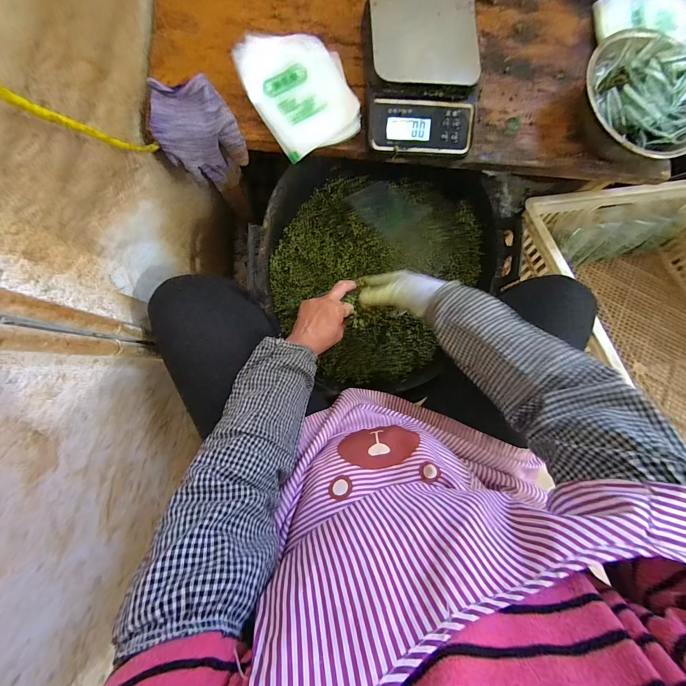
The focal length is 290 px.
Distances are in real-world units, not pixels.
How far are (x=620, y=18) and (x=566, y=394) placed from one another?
63.3 cm

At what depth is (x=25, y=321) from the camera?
0.803 feet

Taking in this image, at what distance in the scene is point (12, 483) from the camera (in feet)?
0.780

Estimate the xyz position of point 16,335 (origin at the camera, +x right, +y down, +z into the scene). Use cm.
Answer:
(-25.0, -0.5, 22.1)

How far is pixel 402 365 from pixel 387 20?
50.8 centimetres

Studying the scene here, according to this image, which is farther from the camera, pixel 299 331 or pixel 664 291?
pixel 664 291

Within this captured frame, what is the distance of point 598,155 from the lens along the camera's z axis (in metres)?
0.451

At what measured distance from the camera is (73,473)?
0.977ft

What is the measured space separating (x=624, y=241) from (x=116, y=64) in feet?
3.039

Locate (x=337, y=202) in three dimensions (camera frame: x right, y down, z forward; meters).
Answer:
(-0.011, -0.297, 0.611)

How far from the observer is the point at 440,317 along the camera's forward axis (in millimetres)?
386

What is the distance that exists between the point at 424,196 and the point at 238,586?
2.209 ft

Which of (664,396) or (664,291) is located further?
(664,291)

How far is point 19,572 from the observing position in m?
0.242

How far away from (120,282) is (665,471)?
558mm

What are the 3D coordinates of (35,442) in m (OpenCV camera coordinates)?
(-0.273, 0.088, 0.257)

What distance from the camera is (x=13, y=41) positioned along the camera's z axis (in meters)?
0.237

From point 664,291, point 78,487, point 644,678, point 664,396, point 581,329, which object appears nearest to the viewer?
point 644,678

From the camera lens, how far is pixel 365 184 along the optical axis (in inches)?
24.25

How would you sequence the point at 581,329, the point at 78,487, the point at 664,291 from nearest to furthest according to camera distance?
the point at 78,487 → the point at 581,329 → the point at 664,291

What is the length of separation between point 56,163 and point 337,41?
41.2 cm

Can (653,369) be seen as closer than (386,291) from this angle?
No

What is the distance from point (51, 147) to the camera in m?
0.271
